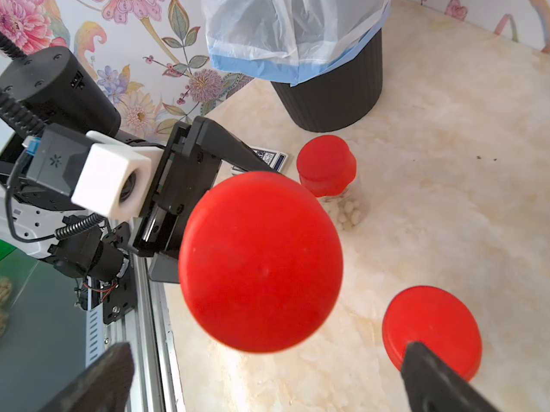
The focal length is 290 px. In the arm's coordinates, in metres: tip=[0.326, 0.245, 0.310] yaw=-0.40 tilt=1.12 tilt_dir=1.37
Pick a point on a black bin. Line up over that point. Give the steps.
Black bin: at (333, 85)
Spot straight below the gripper: (372, 404)
Error right in the image: about 0.029 m, ignoring height (the point only appears left of the landing spot because of the viewpoint)
Error up in the image: about 0.375 m
Image right, in the arm's axes = (cos(yaw), sin(yaw)) = (cos(-0.40), sin(-0.40)) = (0.921, -0.389)
Image up, in the arm's axes = (-sin(yaw), cos(yaw)) = (0.389, 0.921)
Move = error right * image right + error up * image up = 0.029 * (0.921, -0.389) + 0.375 * (0.389, 0.921) = (0.173, 0.334) m
New position = tip + move = (0.326, 0.245) + (0.173, 0.334) = (0.499, 0.579) m
Distance to move = sqrt(0.173^2 + 0.334^2) = 0.376 m
Lined up before moving (within 0.02 m)? 0.376 >= 0.02, so no
